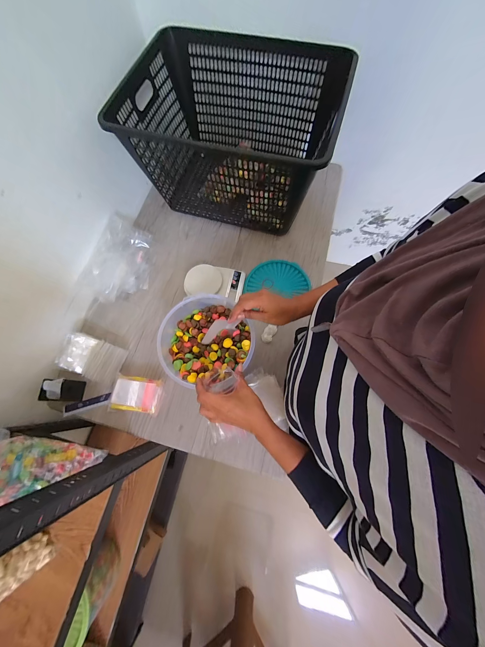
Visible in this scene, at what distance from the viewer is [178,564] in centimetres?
129.5

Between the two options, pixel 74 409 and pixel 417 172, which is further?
pixel 417 172

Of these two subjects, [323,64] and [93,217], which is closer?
[323,64]

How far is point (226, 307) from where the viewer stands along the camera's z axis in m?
0.56

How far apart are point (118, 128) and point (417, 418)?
2.495 ft

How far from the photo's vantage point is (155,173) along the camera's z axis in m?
0.65

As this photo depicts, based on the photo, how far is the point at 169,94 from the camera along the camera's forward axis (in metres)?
0.73

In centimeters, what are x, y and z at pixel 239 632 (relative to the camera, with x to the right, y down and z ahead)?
(-1.1, 125.7, 93.9)

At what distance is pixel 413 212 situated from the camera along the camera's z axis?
1.02 metres

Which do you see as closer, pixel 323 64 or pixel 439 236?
pixel 439 236

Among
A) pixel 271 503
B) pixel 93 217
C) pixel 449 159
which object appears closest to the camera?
pixel 449 159

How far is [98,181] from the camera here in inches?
40.20

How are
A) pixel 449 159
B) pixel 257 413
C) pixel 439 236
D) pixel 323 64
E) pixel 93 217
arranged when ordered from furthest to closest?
pixel 93 217
pixel 449 159
pixel 323 64
pixel 257 413
pixel 439 236

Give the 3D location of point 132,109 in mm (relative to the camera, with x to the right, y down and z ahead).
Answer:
(-294, -569, 614)

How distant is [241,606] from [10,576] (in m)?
1.08

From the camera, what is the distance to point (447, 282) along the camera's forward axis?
200mm

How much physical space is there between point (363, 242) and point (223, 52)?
0.99 metres

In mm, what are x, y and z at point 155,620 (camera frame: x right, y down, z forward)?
(-412, 1402, 1089)

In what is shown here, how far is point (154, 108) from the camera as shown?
2.278 ft

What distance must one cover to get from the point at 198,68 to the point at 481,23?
68.5cm

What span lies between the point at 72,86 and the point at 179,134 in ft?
1.28

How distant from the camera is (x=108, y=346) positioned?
2.066ft

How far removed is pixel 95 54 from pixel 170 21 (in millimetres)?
256
